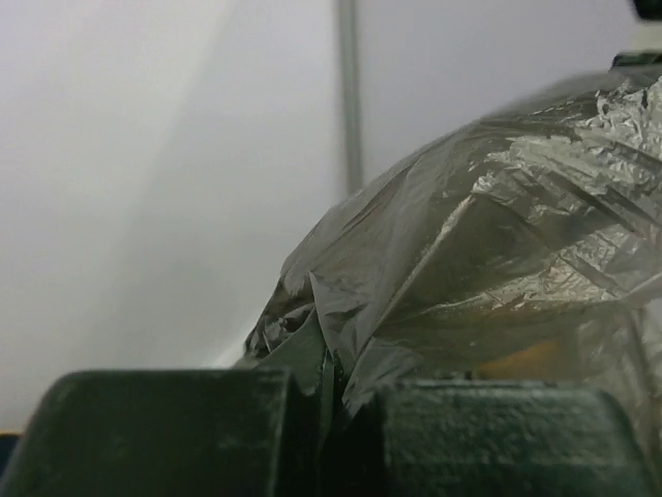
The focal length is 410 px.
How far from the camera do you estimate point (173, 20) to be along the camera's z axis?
60.5 centimetres

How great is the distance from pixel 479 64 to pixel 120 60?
626 mm

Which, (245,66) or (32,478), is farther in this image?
(245,66)

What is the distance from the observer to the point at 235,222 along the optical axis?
0.793m

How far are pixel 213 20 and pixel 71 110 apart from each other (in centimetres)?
27.3

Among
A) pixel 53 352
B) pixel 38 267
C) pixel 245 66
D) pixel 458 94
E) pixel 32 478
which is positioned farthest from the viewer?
pixel 458 94

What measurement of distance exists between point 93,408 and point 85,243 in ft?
2.107

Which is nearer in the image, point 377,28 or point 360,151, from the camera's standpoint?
point 377,28

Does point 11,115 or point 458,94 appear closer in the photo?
point 11,115

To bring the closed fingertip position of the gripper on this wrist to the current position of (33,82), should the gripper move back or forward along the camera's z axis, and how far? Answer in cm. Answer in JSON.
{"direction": "forward", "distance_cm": 34.1}

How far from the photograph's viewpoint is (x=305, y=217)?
3.174 ft

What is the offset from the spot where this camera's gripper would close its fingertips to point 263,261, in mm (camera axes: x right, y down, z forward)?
(-161, 8, 736)

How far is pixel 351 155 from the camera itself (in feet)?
3.430

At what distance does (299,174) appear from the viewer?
911 millimetres

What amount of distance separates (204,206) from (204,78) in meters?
0.217

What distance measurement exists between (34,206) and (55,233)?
0.141 ft

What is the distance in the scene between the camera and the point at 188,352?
2.546 feet

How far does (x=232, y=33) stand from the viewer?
2.258ft

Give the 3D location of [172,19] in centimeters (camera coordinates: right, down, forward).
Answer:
(-24.8, -34.7, 60.3)

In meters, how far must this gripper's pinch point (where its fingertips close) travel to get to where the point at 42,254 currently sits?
0.552

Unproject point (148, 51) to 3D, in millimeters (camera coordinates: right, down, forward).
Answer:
(-276, -290, 586)

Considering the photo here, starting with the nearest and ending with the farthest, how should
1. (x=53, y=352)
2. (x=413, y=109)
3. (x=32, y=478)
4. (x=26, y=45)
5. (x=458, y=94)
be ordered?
1. (x=32, y=478)
2. (x=26, y=45)
3. (x=53, y=352)
4. (x=458, y=94)
5. (x=413, y=109)

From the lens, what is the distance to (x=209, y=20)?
0.650 meters

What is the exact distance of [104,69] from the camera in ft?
1.796

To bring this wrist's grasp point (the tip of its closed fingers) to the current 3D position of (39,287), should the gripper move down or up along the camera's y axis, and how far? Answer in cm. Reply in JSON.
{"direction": "down", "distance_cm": 3.2}

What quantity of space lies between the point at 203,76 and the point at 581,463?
2.434 ft

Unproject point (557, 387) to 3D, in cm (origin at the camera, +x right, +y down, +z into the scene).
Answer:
(1.8, 1.1, 3.3)
